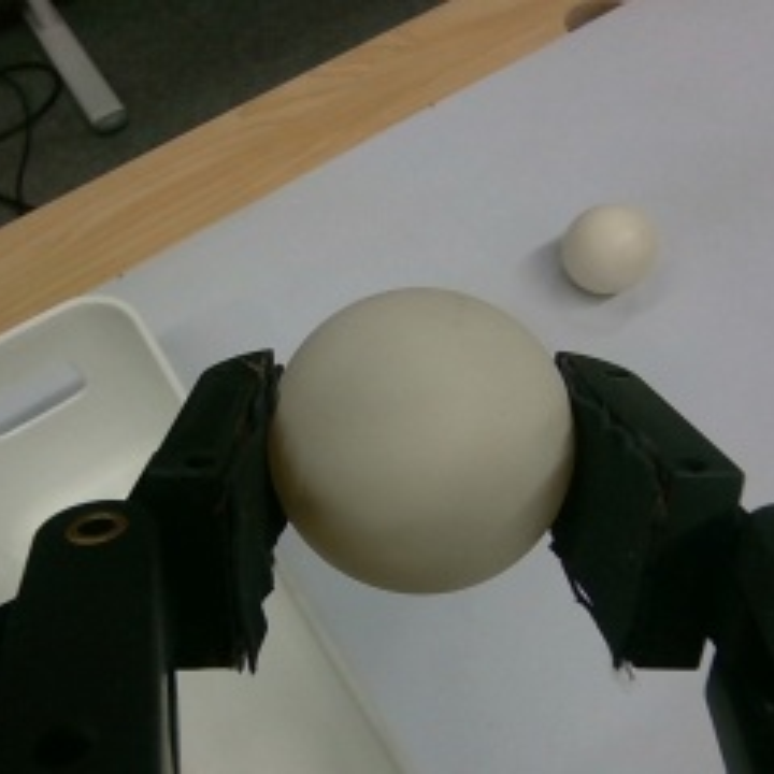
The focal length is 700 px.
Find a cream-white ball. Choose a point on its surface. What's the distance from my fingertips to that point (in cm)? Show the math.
Where the fingertips would meet: at (407, 434), depth ≈ 11.4 cm
Cream-white ball: at (611, 233), depth ≈ 30.2 cm
Ahead = object depth - fingertip depth = 30.2 - 11.4 = 18.8 cm
Right of the fingertips ≈ 10.4 cm
Down from the fingertips ≈ -7.4 cm
Distance = √(ahead² + right² + down²) = √(18.8² + 10.4² + (-7.4)²) = 22.7 cm
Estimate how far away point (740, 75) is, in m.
0.392
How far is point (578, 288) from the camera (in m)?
0.331
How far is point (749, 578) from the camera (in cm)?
6.8
